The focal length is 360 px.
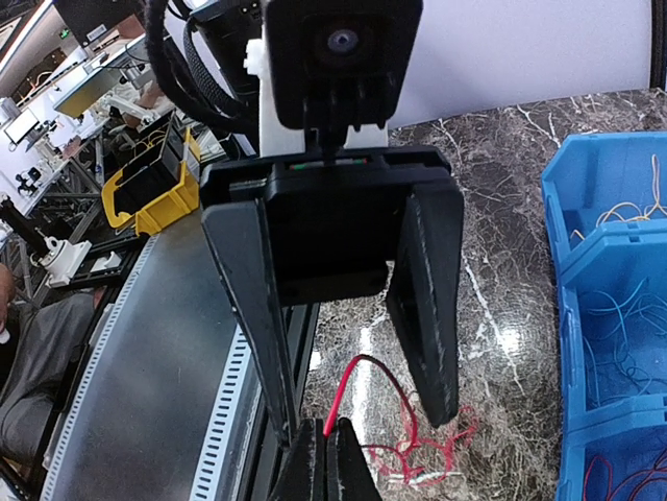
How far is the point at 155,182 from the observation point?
0.714 metres

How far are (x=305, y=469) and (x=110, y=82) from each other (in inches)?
42.71

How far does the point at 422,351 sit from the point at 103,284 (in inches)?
34.05

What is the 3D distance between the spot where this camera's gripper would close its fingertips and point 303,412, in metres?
0.314

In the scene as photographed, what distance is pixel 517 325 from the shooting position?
0.342m

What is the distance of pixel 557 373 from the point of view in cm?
28.9

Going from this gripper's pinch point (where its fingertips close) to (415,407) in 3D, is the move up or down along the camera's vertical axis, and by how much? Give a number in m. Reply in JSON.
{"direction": "down", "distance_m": 0.107}

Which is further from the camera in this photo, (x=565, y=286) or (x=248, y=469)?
(x=248, y=469)

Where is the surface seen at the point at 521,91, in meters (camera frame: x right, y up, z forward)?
(0.406, 0.327, 0.606)

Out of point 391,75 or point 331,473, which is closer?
point 331,473

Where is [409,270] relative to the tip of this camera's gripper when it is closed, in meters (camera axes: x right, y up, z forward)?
(0.031, 0.045, 0.037)

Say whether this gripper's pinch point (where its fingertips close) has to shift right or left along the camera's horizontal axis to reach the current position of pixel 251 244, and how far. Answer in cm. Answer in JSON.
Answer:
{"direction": "left", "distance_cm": 2.3}

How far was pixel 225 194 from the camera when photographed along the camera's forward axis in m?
0.135

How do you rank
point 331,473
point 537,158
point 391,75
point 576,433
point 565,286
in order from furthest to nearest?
point 537,158 → point 565,286 → point 576,433 → point 391,75 → point 331,473

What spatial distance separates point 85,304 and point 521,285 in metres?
0.906

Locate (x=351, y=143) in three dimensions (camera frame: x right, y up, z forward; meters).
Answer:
(0.012, 0.044, 0.143)

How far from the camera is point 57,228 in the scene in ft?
9.231

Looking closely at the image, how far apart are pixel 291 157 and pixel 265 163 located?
1.0cm

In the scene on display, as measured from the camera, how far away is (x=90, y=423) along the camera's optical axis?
48.5 centimetres

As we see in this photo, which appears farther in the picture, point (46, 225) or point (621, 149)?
point (46, 225)

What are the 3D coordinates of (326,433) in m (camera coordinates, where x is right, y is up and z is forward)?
(0.001, -0.046, 0.082)

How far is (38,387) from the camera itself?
68.0 cm

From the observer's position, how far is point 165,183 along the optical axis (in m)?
0.726

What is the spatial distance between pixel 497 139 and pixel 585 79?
29.4 centimetres

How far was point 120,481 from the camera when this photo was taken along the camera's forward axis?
387 mm

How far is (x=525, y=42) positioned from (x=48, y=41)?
5.831m

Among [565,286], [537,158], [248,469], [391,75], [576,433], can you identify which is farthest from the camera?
[537,158]
